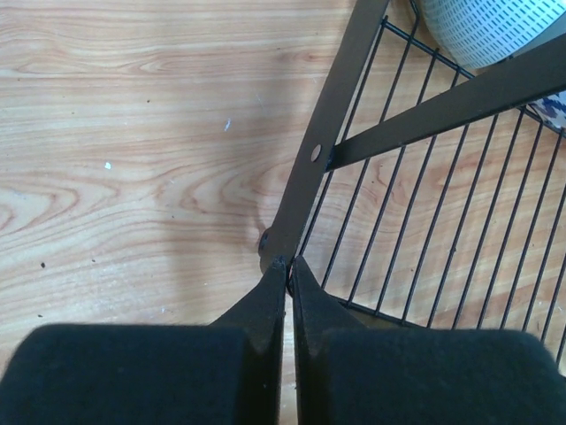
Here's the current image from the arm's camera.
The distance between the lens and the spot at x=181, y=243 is twenty centimetres.
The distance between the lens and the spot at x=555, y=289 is twenty-seven centimetres.
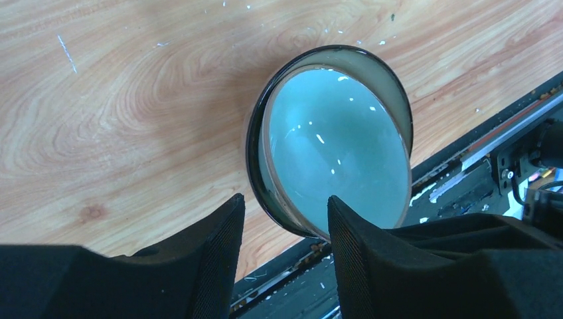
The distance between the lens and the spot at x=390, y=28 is twenty-six centimetres.
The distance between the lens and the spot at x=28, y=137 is eighteen centimetres.
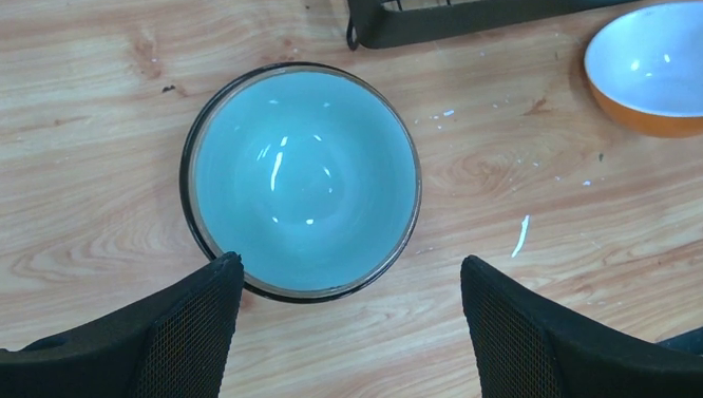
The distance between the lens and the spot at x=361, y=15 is twenty-eight centimetres.
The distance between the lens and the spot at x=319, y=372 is thirty centimetres.
